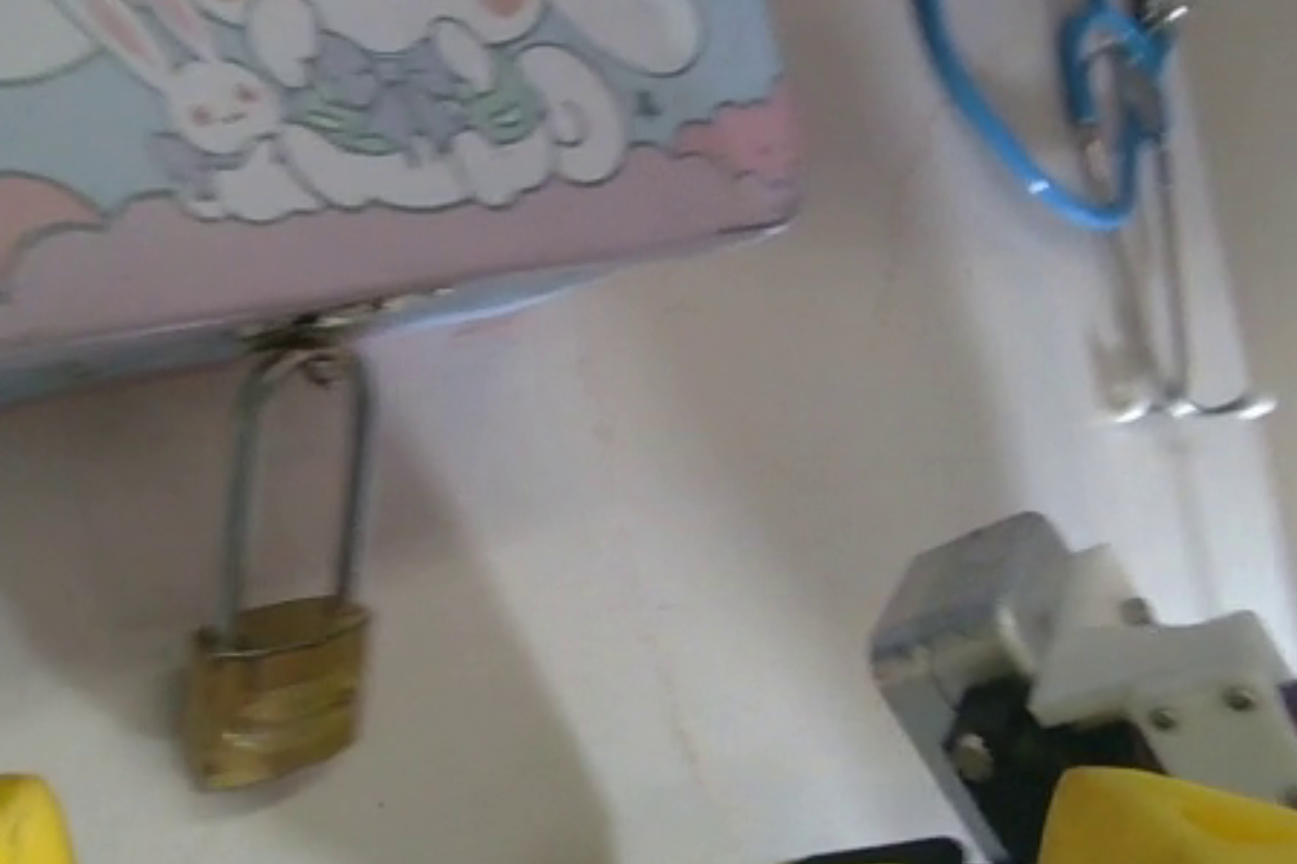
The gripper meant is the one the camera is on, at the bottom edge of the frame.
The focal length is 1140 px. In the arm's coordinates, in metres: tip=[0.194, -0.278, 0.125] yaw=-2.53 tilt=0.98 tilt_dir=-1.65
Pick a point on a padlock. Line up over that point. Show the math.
Padlock: at (275, 686)
Where the gripper would land: (62, 773)
Gap right in the picture ≈ 0.025 m
Gap up in the picture ≈ 0.013 m
Picture right, in the arm's axes = (cos(yaw), sin(yaw)) = (cos(-2.53), sin(-2.53)) = (-0.819, -0.574)
Picture up, in the arm's axes = (-sin(yaw), cos(yaw)) = (0.574, -0.819)
Move = gap right × picture right + gap up × picture up = 0.025 × (-0.819, -0.574) + 0.013 × (0.574, -0.819) = (-0.013, -0.025) m
Target = tip + move = (0.194, -0.278) + (-0.013, -0.025) = (0.181, -0.303) m
Distance to move = √((-0.013)² + (-0.025)²) = 0.028 m
Lined up before the move (within 0.02 m)? 0.028 ≥ 0.02, so no
